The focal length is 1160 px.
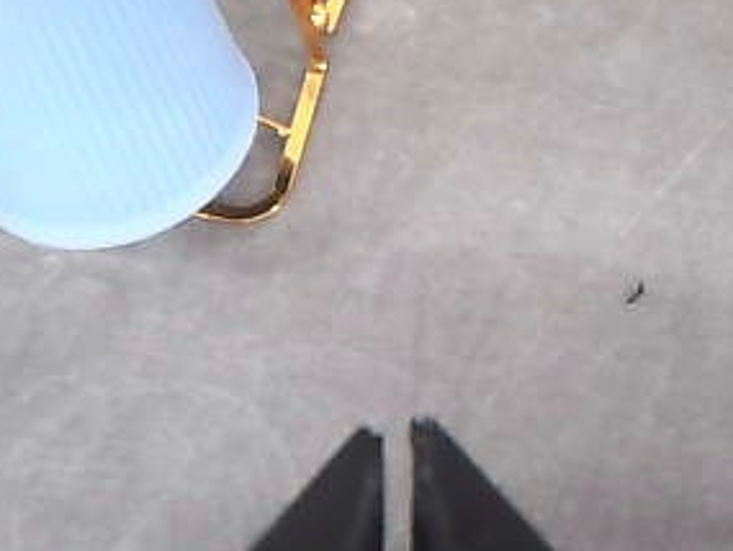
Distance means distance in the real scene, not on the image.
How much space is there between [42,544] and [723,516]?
0.176 metres

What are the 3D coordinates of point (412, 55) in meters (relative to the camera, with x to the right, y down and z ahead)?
(0.015, -0.072, 0.376)

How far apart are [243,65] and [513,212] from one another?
0.298ft

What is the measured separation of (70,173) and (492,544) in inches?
8.24

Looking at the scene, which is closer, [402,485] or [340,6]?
[402,485]

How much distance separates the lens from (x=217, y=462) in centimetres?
31.9

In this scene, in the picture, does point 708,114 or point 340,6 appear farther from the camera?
point 340,6

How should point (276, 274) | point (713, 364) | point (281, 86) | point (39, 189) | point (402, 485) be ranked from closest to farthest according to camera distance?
point (402, 485)
point (39, 189)
point (713, 364)
point (276, 274)
point (281, 86)

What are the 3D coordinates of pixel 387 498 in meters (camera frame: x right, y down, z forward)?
(0.002, 0.020, 0.108)

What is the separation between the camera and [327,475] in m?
0.112

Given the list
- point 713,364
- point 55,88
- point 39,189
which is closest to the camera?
point 55,88

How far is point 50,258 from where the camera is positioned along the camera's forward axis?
14.01 inches

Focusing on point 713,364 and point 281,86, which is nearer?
point 713,364

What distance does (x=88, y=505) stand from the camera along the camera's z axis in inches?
12.51

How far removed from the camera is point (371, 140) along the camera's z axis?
36.2 centimetres

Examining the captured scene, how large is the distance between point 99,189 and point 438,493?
20.0 cm

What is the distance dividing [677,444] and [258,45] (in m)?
0.186

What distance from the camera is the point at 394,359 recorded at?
0.327m

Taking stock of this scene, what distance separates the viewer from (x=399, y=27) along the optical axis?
1.254ft

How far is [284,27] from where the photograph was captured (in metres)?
0.388

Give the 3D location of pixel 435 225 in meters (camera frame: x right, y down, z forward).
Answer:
(0.021, -0.015, 0.345)

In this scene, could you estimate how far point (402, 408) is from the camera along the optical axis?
1.051 ft

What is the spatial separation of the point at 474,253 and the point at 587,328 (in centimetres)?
4.0
